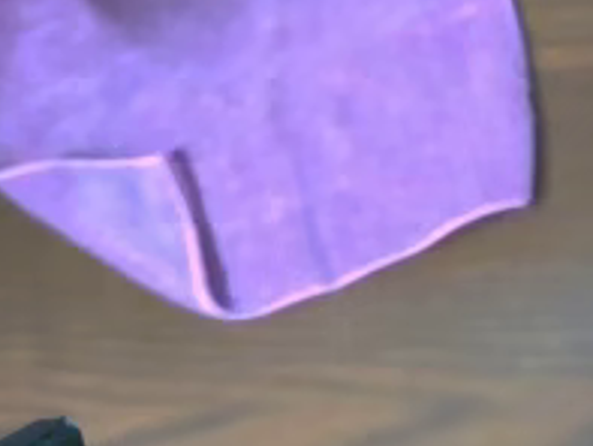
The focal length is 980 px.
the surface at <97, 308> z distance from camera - 529 millimeters
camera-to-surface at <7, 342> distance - 535 millimeters
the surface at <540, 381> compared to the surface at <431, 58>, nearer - the surface at <540, 381>
